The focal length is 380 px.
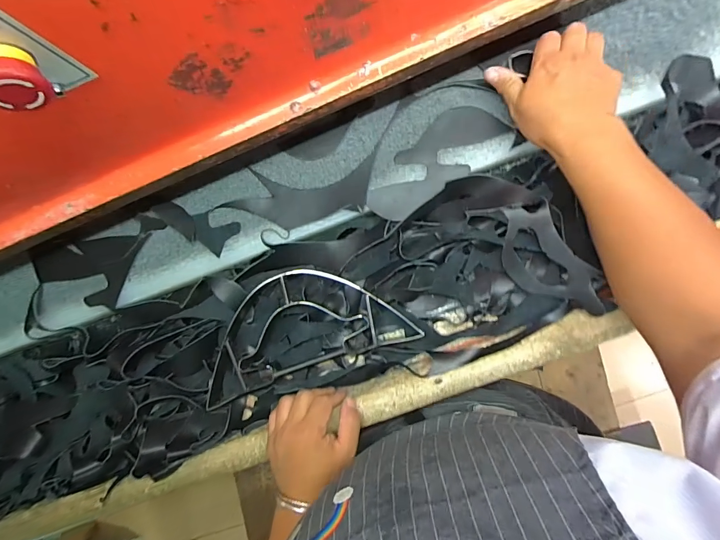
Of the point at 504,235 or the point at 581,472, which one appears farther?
the point at 504,235

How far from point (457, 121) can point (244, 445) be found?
0.445m

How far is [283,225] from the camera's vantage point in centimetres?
45.0

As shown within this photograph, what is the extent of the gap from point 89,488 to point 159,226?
1.070 ft

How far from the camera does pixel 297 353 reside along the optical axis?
17.98 inches

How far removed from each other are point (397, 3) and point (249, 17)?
0.127 metres

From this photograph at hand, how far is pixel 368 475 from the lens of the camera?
283 millimetres

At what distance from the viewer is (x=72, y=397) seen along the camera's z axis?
18.27 inches

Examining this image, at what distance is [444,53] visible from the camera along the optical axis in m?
0.373

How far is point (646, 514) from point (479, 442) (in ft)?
0.320

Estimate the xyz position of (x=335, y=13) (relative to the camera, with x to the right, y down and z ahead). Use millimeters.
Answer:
(-20, -206, 301)

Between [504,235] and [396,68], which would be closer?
[396,68]

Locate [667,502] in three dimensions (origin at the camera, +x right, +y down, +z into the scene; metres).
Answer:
(0.161, 0.122, 0.197)

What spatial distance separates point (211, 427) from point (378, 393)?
211 mm

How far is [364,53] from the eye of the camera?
0.365 m

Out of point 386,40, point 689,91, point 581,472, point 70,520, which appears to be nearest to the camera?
point 581,472

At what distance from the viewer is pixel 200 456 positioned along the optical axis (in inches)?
17.10

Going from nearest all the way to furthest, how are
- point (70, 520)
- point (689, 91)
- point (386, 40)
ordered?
1. point (386, 40)
2. point (689, 91)
3. point (70, 520)

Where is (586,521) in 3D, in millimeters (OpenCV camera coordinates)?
(119, 132, 197)

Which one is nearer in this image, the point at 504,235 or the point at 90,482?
the point at 504,235

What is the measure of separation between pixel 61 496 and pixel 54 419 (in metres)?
0.087

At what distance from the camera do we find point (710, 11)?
40.4 cm

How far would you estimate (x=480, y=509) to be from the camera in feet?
0.721
